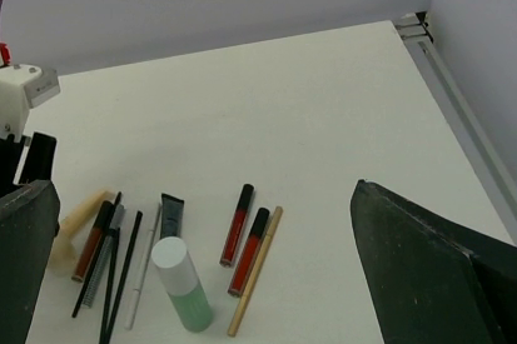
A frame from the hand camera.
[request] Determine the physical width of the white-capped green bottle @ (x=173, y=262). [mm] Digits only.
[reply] 28
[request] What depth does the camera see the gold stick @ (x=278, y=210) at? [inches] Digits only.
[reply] 21.4
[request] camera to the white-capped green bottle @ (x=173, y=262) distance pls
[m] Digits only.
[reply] 0.392
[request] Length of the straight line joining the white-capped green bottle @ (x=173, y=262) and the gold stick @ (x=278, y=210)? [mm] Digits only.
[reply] 186
